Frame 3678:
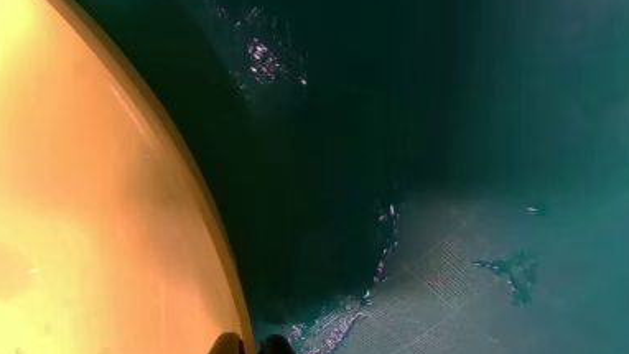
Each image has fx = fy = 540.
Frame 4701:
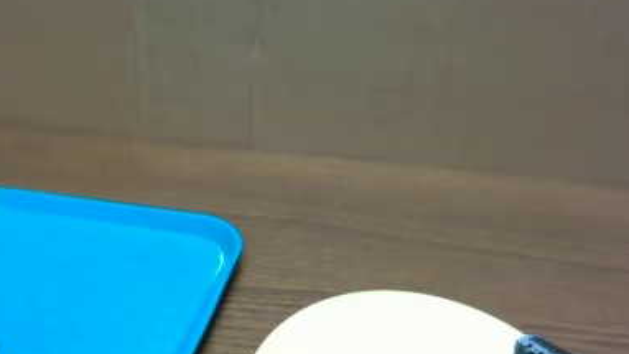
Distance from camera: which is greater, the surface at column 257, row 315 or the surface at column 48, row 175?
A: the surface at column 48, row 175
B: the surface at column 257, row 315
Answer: A: the surface at column 48, row 175
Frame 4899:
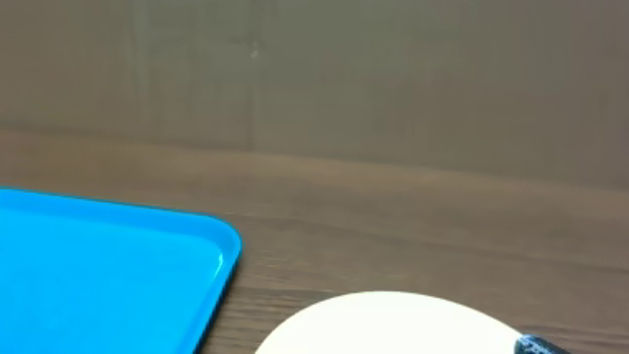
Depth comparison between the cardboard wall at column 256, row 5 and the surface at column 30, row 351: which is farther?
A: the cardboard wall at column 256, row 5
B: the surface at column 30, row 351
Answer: A: the cardboard wall at column 256, row 5
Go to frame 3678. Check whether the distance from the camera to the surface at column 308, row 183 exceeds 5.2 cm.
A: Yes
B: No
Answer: A: Yes
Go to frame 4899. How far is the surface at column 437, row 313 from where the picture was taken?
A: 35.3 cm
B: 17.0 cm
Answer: A: 35.3 cm
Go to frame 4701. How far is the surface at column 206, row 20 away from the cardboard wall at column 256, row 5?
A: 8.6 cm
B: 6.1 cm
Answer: B: 6.1 cm
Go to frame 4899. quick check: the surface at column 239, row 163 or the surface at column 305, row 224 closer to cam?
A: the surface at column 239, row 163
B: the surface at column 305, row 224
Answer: B: the surface at column 305, row 224
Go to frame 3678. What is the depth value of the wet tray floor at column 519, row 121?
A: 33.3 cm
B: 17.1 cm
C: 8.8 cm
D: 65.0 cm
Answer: C: 8.8 cm
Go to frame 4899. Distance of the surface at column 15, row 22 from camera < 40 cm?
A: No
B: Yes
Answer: A: No
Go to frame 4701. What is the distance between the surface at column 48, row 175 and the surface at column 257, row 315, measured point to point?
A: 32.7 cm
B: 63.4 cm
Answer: A: 32.7 cm
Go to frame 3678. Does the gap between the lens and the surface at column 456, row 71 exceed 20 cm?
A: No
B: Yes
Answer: A: No
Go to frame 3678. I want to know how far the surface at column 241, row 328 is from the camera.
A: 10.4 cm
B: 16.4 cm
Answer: A: 10.4 cm
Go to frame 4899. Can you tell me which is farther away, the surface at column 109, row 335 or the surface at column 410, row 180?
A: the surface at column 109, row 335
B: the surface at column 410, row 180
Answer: B: the surface at column 410, row 180
